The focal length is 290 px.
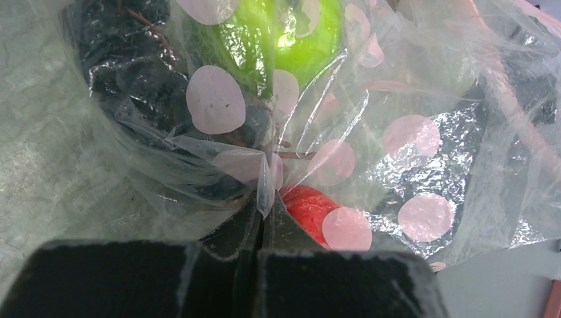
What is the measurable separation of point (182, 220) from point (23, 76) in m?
0.11

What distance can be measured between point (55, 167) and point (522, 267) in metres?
0.64

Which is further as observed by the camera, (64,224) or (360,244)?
(360,244)

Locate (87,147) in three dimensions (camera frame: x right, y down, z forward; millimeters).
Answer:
(-95, -7, 140)

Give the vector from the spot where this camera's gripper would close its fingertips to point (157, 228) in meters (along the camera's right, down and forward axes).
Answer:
(-0.062, 0.020, 0.009)

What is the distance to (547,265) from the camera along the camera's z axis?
0.55 meters

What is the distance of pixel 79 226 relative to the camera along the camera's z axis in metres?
0.14

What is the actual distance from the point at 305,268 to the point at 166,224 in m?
0.16

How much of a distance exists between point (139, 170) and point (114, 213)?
2.5cm

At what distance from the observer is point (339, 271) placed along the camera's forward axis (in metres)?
0.03

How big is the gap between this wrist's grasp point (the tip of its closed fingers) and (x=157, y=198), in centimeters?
6.9

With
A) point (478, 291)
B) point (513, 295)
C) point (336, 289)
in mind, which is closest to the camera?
point (336, 289)

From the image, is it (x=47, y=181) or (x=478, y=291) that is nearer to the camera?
(x=47, y=181)

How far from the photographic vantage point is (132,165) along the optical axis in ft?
0.49

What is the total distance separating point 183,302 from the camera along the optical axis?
31 mm

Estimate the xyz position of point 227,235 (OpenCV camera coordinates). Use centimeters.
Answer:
(-1.6, 2.2, 8.4)

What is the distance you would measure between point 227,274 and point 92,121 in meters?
0.13

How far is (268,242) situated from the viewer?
0.262ft

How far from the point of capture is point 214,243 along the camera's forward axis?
0.08 metres

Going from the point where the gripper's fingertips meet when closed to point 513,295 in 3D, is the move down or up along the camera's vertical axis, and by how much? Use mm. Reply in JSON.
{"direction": "down", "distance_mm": 196}

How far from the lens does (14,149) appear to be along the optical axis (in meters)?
0.12

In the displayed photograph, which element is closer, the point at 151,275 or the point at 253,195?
the point at 151,275

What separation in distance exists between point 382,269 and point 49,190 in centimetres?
15.5

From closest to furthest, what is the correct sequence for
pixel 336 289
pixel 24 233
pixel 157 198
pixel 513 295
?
pixel 336 289
pixel 24 233
pixel 157 198
pixel 513 295

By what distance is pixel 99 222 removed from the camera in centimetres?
14.3

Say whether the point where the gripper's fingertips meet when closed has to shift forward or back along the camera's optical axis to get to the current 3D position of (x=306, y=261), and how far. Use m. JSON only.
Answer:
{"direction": "back", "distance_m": 0.117}

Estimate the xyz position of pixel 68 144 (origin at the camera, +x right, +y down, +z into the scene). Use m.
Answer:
(-0.102, -0.008, 0.136)
